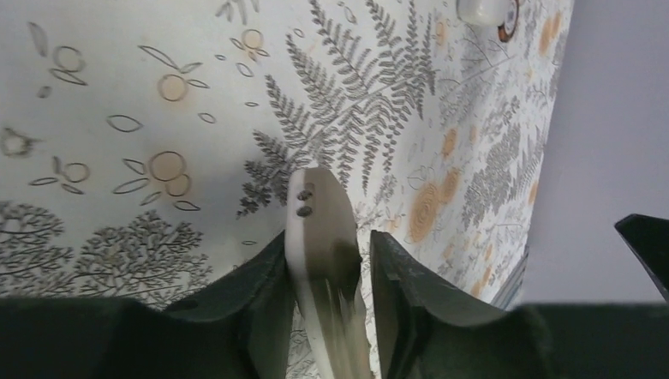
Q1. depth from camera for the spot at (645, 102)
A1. 46.4 cm

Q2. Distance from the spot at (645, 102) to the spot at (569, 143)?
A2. 10.0 cm

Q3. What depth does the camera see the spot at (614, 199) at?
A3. 52.1 cm

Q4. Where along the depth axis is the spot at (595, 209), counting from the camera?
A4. 54.3 cm

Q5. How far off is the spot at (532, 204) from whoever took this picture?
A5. 57.0 cm

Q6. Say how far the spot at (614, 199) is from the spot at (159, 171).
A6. 61.6 cm

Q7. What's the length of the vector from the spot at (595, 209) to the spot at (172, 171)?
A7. 61.8 cm

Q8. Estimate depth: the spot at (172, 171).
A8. 11.9 cm

